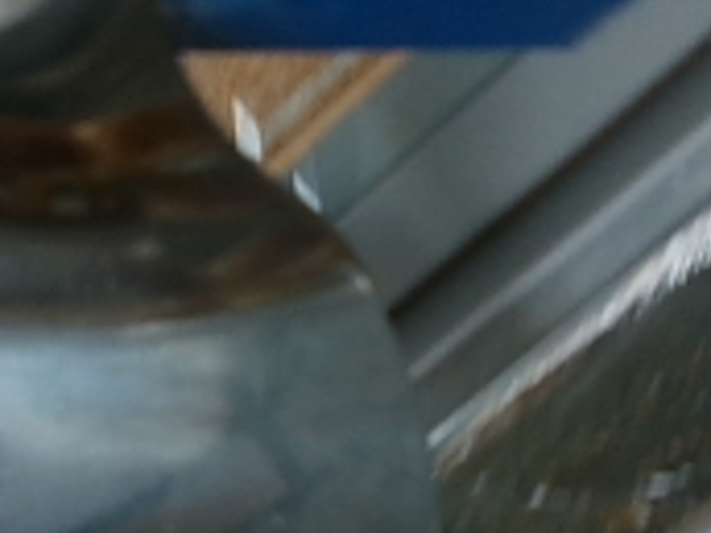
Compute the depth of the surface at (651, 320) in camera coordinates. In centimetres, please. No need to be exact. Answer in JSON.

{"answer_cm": 17}

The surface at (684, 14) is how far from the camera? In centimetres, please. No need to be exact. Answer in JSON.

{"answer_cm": 16}

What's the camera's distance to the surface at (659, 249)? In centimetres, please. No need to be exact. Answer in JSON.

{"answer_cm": 16}

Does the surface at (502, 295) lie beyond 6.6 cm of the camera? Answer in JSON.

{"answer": true}

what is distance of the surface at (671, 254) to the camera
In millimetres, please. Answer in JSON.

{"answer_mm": 161}

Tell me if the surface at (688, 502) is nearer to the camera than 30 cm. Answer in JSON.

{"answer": true}

